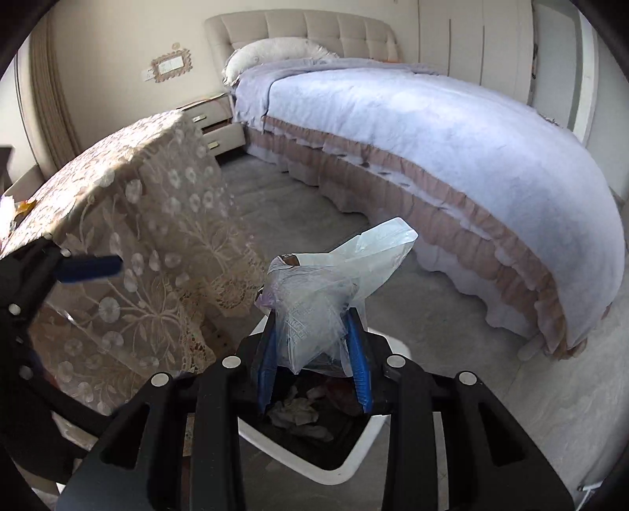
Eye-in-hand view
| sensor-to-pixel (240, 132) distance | 123 cm |
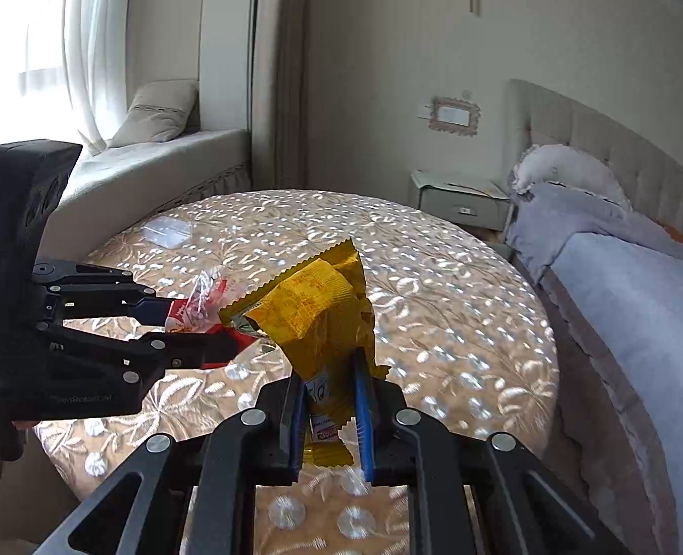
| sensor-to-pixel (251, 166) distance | 123 cm |
